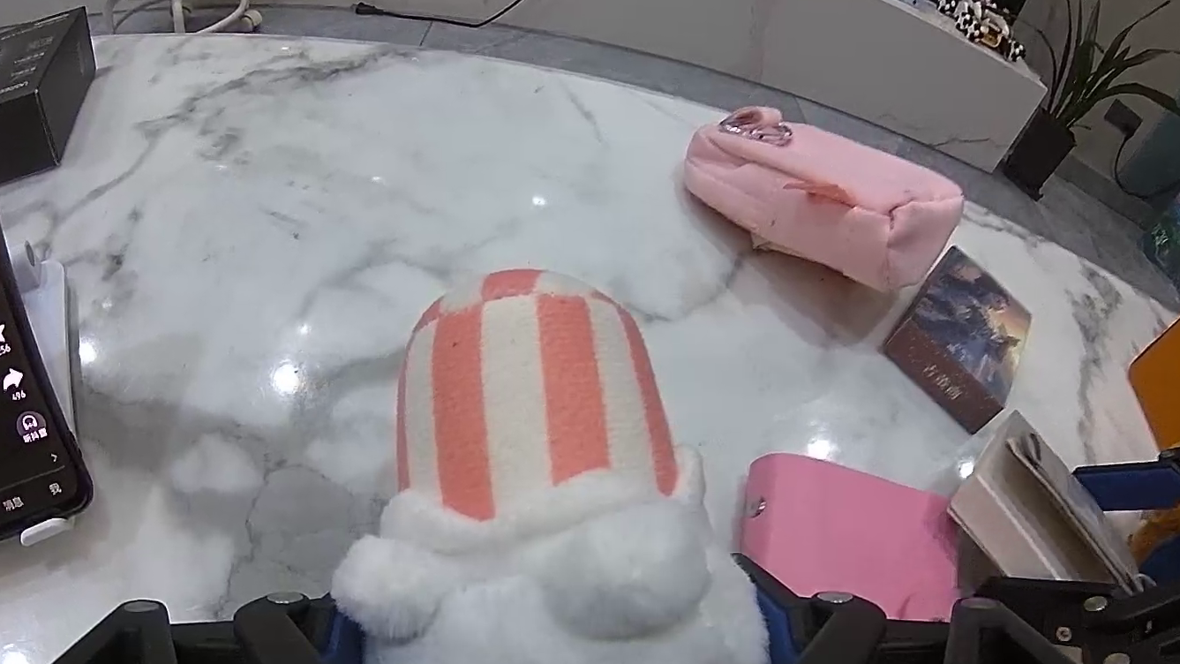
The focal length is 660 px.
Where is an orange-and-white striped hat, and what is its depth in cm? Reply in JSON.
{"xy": [528, 384], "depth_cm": 10.8}
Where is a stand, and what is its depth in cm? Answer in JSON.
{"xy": [42, 284], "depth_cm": 18.1}
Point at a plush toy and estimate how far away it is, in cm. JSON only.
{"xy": [548, 587], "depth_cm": 9.3}
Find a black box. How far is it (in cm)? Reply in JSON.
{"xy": [38, 117], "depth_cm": 19.9}
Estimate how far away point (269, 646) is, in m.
0.082
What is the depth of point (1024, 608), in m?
0.156
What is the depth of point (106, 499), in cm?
16.0
